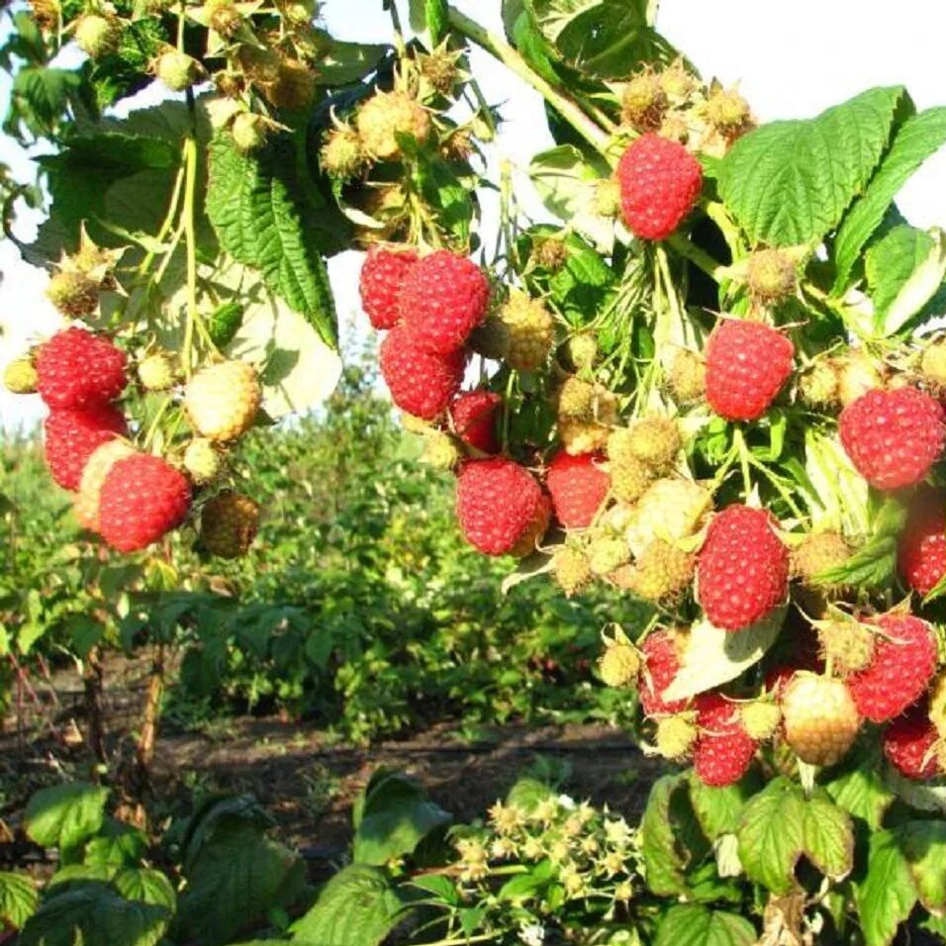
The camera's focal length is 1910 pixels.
1. Find the depth of the spot at column 289, row 11. Measure in m.
0.408 metres
2. please estimate depth for the green leaf at pixel column 270, row 230
Measure in m.
0.424 metres
3. what depth is the ripe red raspberry at pixel column 741, row 568 at
Measure in m.
0.387 metres
4. the camera and the spot at column 183, row 121 more than 0.3 metres apart? Yes or no?
yes
5. For this image, determine the depth of the spot at column 154, row 190. Measure in m.
0.437 metres
